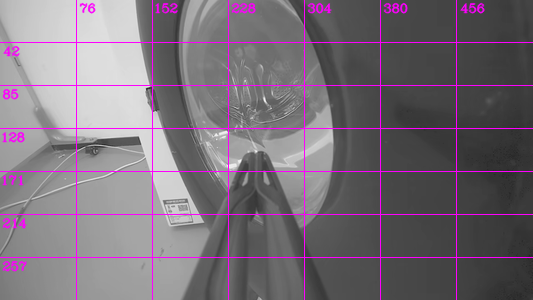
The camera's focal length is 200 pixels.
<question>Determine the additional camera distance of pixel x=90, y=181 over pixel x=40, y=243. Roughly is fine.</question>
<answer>Approximately 25 centimeters.</answer>
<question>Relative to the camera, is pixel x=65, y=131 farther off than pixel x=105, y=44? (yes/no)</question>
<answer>Yes.</answer>
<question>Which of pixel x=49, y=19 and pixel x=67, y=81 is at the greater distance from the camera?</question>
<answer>Pixel x=67, y=81, it's more distant.</answer>
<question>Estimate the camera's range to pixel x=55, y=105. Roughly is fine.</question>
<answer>I'd estimate 92 centimeters.</answer>
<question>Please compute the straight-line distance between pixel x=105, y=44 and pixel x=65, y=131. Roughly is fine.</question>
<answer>I get 51 centimeters.</answer>
